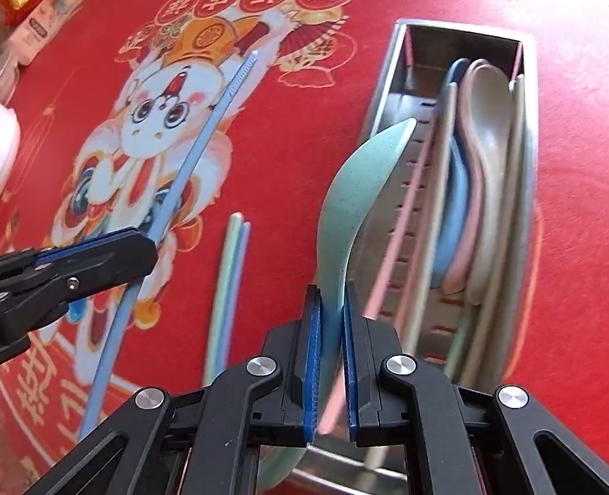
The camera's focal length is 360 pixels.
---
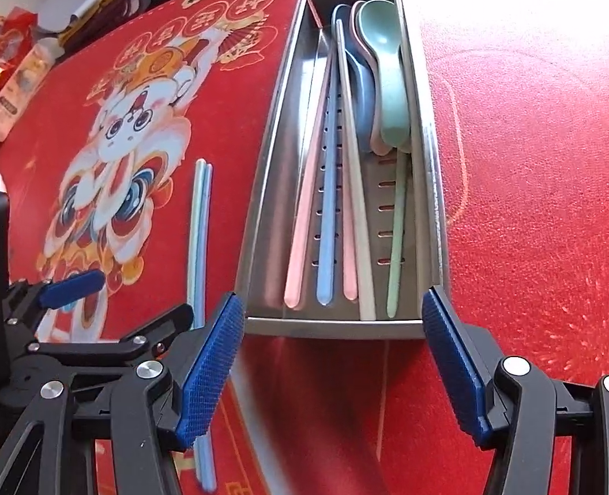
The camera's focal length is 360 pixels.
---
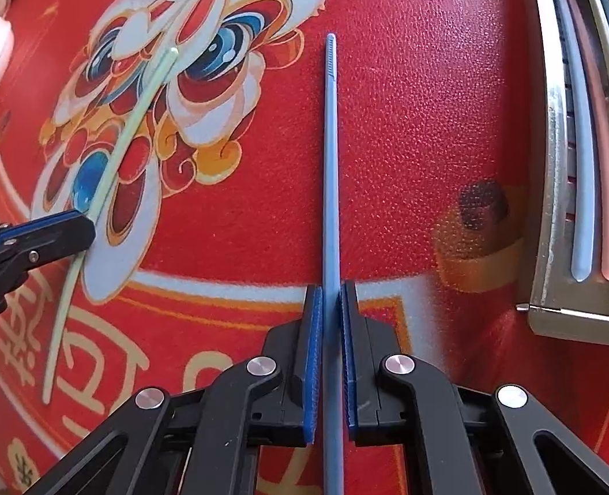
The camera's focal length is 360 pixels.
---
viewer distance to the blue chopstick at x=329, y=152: 13.9 centimetres
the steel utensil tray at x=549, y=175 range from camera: 8.0 centimetres
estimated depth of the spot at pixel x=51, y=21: 27.3 centimetres
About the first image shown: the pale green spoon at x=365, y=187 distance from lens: 10.3 centimetres
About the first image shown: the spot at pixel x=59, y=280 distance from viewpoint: 10.7 centimetres
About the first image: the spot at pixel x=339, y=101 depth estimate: 24.5 centimetres
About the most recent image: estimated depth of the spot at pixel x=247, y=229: 14.7 centimetres
